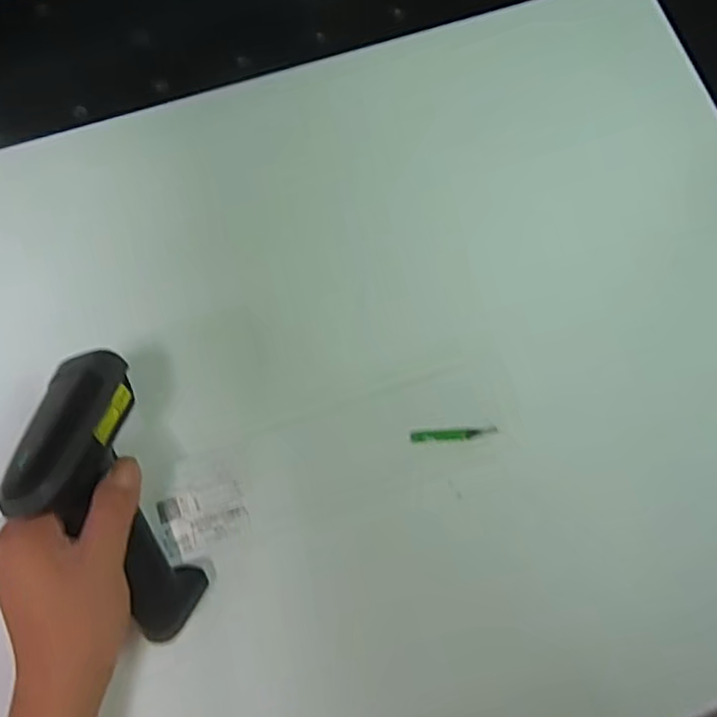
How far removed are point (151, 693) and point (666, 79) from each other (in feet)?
1.930

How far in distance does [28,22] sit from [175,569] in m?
0.448

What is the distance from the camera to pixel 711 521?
55.4cm

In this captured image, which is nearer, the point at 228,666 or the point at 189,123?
the point at 228,666

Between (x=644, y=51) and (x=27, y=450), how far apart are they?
0.546 m

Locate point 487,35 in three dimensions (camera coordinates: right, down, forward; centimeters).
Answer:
(10.7, -27.7, 50.3)

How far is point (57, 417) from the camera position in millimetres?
336

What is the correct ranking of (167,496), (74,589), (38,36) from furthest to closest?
(38,36), (167,496), (74,589)

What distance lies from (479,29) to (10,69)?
395mm

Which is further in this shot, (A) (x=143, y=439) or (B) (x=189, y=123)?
(B) (x=189, y=123)

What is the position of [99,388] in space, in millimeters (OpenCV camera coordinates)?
(-148, 15, 339)

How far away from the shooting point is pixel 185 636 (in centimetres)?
41.8

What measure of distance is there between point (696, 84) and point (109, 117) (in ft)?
1.558

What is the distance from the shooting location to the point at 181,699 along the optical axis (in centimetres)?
41.7

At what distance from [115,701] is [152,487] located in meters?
0.129

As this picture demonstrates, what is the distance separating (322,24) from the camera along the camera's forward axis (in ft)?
1.581

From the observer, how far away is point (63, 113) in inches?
17.56

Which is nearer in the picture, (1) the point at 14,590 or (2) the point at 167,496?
(1) the point at 14,590

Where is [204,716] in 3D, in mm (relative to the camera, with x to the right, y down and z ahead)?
(-101, 217, 419)

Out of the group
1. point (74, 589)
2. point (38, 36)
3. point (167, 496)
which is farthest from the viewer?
point (38, 36)

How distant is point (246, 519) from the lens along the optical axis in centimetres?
41.4

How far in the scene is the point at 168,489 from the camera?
1.346 feet

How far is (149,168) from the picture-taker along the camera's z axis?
1.581 feet
